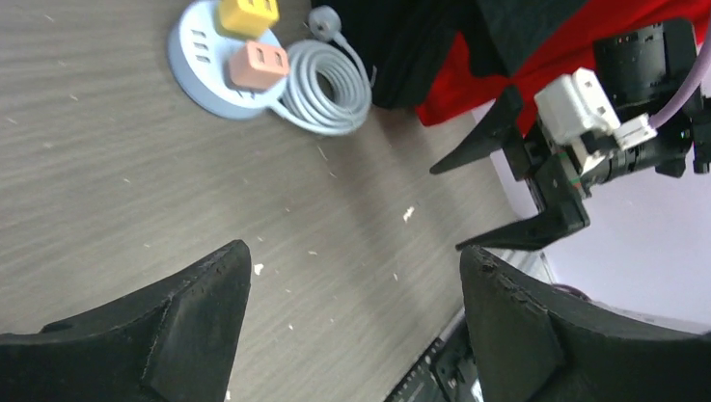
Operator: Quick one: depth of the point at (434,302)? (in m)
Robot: 0.542
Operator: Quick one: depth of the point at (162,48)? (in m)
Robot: 0.368
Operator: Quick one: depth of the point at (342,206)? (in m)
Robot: 0.472
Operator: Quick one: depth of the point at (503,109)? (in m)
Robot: 0.347
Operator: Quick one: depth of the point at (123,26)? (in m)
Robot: 0.349
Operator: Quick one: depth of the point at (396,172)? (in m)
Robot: 0.552
